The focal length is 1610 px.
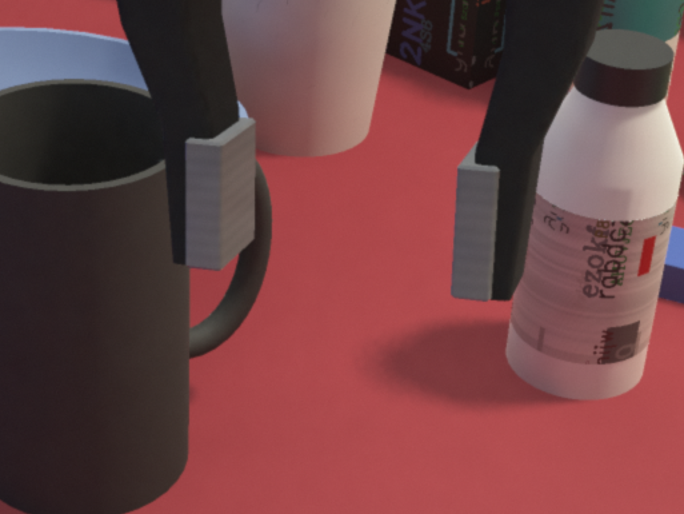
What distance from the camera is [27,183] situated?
42.6 centimetres

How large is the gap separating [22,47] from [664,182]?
29.2 centimetres

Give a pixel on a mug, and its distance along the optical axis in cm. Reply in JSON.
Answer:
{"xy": [80, 297], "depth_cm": 44.2}

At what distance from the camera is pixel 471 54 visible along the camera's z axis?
743 millimetres

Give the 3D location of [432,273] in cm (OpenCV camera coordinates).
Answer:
(3.5, 0.6, 61.6)

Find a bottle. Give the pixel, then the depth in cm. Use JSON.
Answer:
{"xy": [599, 224], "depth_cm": 51.5}

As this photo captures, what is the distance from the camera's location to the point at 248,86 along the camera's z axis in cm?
67.5

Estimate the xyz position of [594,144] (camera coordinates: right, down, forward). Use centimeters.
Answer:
(7.9, -3.5, 50.8)

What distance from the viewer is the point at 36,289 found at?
0.440 meters

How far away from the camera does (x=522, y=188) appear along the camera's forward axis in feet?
0.841

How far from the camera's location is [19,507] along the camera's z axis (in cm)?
48.6

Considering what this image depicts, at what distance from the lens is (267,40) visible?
65.6 cm

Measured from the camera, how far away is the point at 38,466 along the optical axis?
0.474 m
